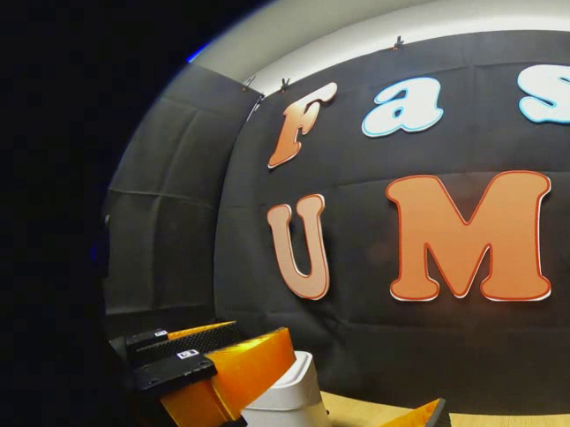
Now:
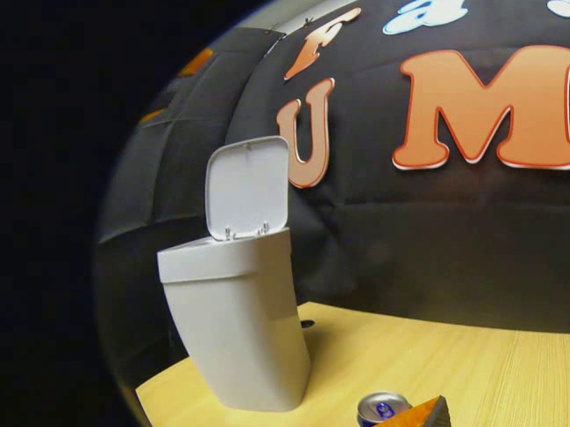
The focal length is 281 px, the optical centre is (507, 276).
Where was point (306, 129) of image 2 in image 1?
[301, 241]
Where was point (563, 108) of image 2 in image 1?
[534, 243]
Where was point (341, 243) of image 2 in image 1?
[346, 349]
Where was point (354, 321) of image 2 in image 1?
[368, 412]
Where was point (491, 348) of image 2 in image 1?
out of view
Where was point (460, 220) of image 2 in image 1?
[453, 339]
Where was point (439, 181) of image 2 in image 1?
[433, 308]
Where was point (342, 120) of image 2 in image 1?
[336, 239]
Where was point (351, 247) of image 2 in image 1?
[359, 355]
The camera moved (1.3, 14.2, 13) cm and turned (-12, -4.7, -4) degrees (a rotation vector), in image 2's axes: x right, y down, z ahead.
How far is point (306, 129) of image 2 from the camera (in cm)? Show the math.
Same point in image 1: (301, 241)
Lens distortion: too large to triangulate
Depth ≈ 47.1 cm
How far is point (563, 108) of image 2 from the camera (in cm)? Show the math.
Same point in image 1: (534, 243)
Lens distortion: too large to triangulate
Depth ≈ 39.9 cm
